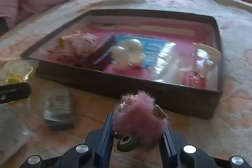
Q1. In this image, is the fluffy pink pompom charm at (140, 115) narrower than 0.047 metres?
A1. yes

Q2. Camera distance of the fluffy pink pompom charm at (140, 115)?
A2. 90 millimetres

